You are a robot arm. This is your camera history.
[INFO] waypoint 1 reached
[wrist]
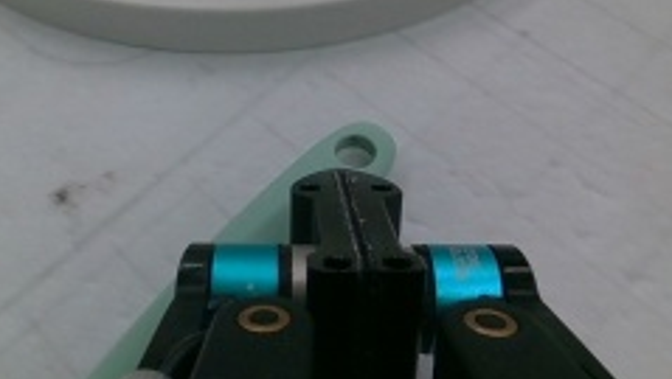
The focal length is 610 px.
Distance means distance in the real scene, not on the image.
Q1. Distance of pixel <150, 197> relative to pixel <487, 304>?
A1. 71 mm

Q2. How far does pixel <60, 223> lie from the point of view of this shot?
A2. 114 mm

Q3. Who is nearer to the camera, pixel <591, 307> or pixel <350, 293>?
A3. pixel <350, 293>

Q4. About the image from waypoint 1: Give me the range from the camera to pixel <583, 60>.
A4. 141 mm

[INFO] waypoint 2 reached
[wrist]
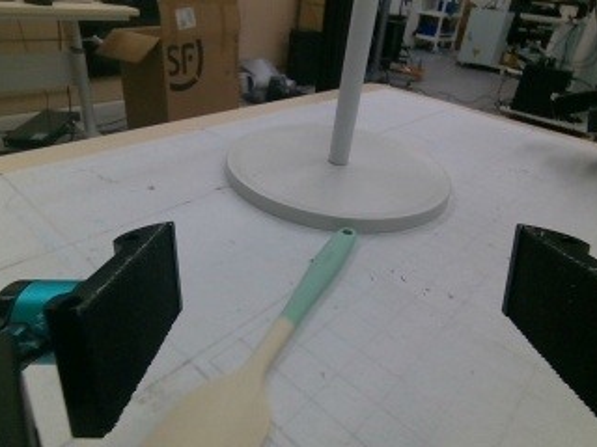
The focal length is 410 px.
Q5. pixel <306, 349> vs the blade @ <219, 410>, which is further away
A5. pixel <306, 349>

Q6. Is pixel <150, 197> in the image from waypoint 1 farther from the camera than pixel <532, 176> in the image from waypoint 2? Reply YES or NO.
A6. NO

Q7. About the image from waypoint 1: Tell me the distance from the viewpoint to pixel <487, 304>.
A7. 73 mm

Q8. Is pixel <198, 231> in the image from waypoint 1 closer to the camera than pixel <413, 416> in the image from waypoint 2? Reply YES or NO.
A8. YES

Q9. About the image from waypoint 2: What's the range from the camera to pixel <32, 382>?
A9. 173 mm

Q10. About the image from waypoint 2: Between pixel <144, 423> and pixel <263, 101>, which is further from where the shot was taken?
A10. pixel <263, 101>

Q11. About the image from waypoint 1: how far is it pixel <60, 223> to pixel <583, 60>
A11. 117 mm

